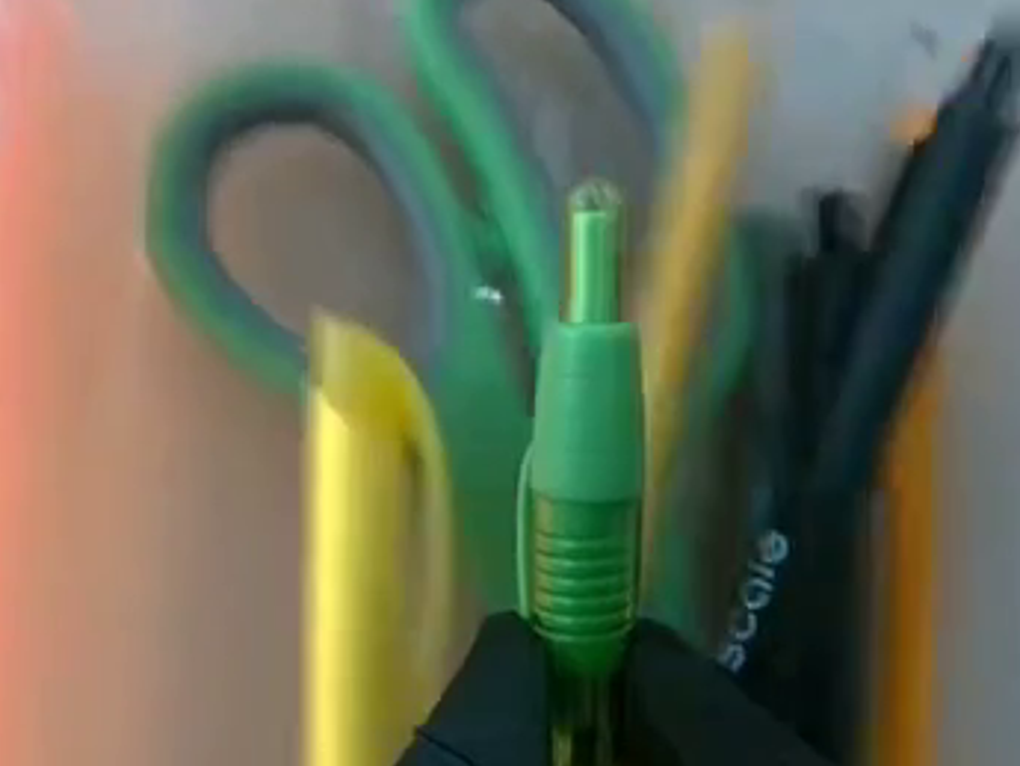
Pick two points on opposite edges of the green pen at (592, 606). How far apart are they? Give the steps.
Physical size: about 1.1 cm
Edge pixels: (525, 603), (637, 609)
Apparent size = sqrt((637 - 525)^2 + (609 - 603)^2) = 112 px
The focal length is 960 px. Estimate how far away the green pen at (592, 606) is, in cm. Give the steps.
Distance = focal length * physical size / apparent size = 960 * 1.1 / 112 = 9.4 cm
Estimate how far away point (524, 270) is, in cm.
12.4
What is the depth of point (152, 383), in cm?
13.1
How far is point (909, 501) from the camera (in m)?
0.136
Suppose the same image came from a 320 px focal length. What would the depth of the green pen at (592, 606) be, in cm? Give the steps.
Distance = focal length * physical size / apparent size = 320 * 1.1 / 112 = 3.1 cm
